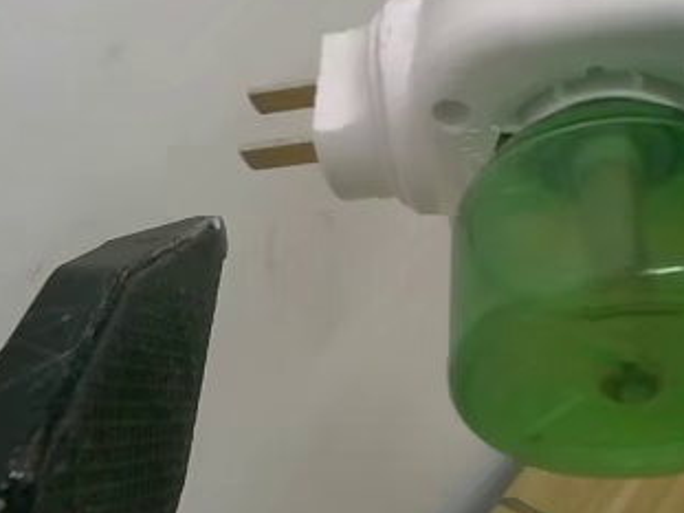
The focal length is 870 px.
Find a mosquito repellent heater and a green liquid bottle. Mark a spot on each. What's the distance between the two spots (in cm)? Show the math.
Mosquito repellent heater: at (594, 62), depth ≈ 10.1 cm
Green liquid bottle: at (636, 293), depth ≈ 8.6 cm
Gap in the image plane ≈ 2.5 cm
Depth gap = 10.1 - 8.6 = 1.5 cm
Straight-line distance = √(gap in the image plane² + depth gap²) = √(2.5² + 1.5²) = 2.9 cm
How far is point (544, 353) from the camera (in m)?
0.09
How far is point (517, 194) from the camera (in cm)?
9.7
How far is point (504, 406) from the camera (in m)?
0.10
